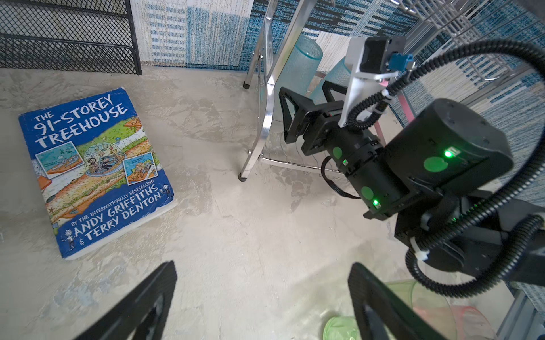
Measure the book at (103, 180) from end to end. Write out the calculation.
Actual span ≈ 20.0 cm
Edge pixels: (78, 99), (120, 235)
Span in the image = √((120 - 78)² + (235 - 99)²) = 142 px
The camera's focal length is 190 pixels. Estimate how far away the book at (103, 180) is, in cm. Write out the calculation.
Depth = focal length × actual span / span in the image = 190 × 20.0 / 142 = 26.8 cm
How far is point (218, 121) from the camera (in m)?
0.392
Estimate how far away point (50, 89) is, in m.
0.303
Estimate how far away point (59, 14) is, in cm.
28.5
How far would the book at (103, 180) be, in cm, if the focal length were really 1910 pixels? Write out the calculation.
Depth = focal length × actual span / span in the image = 1910 × 20.0 / 142 = 269.0 cm
